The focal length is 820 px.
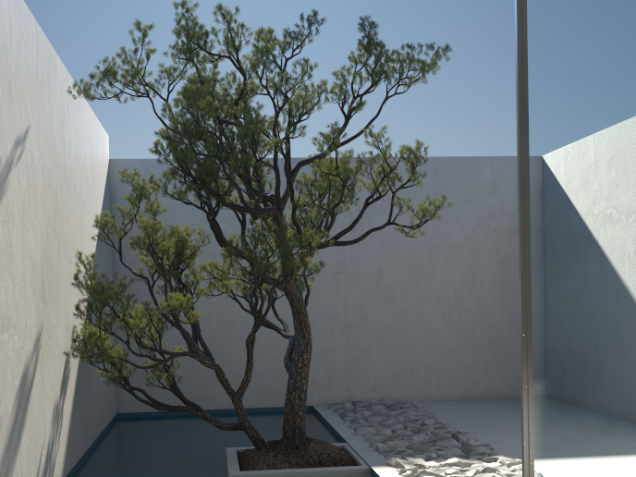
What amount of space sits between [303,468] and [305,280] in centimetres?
146

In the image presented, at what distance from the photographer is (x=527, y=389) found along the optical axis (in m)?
3.25

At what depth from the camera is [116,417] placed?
8.58 meters

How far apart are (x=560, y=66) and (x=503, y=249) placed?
6.19m

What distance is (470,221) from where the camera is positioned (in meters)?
9.37

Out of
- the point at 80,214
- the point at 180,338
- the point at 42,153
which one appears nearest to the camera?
the point at 42,153

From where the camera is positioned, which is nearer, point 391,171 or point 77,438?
point 391,171

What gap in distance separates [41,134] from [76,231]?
137 cm

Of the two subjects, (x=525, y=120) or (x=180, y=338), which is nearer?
(x=525, y=120)

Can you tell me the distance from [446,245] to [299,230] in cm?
387

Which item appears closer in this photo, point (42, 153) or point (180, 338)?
point (42, 153)

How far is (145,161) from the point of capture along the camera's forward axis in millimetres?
8941

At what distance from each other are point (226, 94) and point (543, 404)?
3.41m

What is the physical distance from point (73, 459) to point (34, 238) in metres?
1.91

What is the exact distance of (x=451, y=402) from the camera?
900cm

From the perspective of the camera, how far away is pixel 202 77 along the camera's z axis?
18.2ft

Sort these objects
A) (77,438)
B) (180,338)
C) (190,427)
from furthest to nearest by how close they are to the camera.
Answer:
(180,338)
(190,427)
(77,438)

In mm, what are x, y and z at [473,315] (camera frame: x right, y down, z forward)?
(1767, 879, 9293)

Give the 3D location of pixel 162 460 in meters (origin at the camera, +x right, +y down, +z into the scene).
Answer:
(-1.23, 1.75, 6.28)

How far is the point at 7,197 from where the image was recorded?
4290 millimetres

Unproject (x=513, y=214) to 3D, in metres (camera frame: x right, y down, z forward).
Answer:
(2.22, -0.26, 9.44)

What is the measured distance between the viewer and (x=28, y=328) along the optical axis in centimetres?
461

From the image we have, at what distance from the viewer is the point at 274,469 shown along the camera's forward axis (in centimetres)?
572
